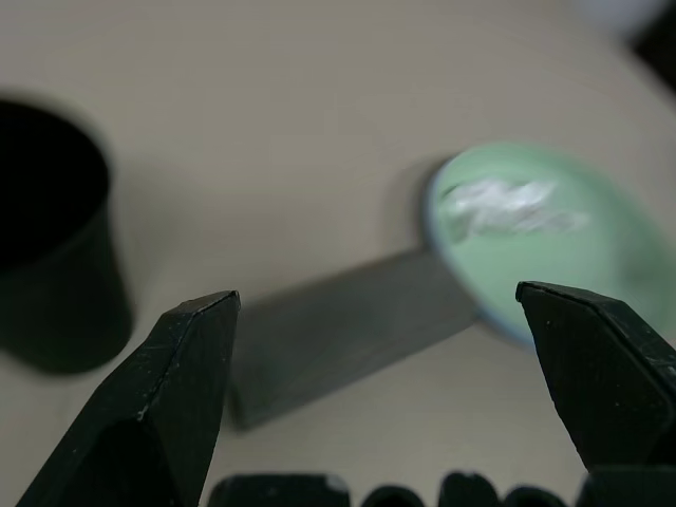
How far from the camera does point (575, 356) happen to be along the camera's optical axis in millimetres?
81

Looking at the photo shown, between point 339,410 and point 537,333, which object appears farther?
point 339,410

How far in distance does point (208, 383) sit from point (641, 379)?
0.242 ft

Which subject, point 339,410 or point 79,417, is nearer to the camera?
point 79,417

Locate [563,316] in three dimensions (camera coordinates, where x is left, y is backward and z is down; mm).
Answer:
(-47, -85, 13)

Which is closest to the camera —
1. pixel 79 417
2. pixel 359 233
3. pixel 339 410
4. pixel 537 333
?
pixel 79 417

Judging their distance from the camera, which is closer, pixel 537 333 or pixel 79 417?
pixel 79 417

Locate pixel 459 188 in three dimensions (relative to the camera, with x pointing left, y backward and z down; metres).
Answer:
(-0.095, -0.325, -0.052)

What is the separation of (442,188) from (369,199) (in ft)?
0.182

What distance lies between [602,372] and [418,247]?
0.230m

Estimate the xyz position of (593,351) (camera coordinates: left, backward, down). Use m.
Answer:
(-0.047, -0.076, 0.018)

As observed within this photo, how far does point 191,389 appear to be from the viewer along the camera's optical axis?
0.234 ft

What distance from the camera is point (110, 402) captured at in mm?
60

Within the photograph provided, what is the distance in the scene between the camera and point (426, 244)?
30.4 cm

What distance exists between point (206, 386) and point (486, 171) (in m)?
0.316

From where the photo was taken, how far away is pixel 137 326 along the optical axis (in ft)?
0.737

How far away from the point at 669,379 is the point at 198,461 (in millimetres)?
76

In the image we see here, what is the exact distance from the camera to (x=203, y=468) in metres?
0.074

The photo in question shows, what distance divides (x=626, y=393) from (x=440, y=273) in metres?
0.221

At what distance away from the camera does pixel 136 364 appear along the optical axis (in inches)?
2.61

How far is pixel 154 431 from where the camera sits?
6.0 centimetres

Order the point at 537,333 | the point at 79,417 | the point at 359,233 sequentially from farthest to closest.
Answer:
1. the point at 359,233
2. the point at 537,333
3. the point at 79,417

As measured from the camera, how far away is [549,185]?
36.3cm
